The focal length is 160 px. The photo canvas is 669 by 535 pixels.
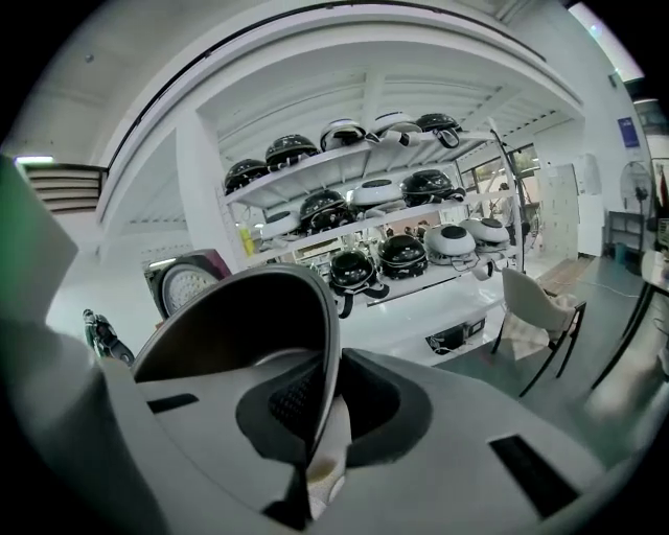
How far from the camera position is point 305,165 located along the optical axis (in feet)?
2.526

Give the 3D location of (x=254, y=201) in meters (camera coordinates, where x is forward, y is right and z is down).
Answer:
(1.057, -0.638, -0.547)

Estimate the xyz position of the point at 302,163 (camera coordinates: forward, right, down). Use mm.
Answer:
(764, -200, -609)

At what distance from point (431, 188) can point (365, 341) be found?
1133mm

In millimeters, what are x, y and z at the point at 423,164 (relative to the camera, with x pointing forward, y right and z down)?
(1227, 815, -1038)

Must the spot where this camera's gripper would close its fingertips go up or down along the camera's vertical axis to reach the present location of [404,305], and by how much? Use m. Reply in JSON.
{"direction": "down", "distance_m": 0.259}

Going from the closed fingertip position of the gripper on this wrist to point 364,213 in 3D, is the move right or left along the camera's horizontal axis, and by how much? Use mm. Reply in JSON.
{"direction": "right", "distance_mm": 146}

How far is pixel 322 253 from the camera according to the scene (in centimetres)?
594.2

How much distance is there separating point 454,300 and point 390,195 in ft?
3.482

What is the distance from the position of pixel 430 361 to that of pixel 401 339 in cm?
53.0

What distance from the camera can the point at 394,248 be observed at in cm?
101.8

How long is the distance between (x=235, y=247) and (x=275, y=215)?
33.4 cm

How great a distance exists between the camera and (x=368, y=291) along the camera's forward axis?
914 mm

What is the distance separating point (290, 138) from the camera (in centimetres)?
70.8

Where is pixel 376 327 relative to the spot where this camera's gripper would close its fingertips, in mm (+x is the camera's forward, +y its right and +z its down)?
(1154, 326, 403)

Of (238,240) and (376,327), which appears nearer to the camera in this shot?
(238,240)

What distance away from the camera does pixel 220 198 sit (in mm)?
824

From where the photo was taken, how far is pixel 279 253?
2.951ft

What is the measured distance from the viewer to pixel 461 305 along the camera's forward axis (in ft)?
3.593

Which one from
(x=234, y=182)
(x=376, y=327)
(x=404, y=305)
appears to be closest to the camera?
(x=234, y=182)

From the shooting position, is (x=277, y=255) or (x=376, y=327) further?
(x=376, y=327)

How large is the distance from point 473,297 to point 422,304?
0.454 m

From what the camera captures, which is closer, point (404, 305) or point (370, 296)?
point (370, 296)

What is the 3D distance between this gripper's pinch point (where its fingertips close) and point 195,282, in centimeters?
35.2

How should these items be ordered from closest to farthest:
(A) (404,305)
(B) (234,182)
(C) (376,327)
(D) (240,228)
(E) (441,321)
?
(B) (234,182) < (D) (240,228) < (E) (441,321) < (C) (376,327) < (A) (404,305)

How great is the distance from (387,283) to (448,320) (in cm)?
57.5

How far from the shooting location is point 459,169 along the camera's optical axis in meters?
1.171
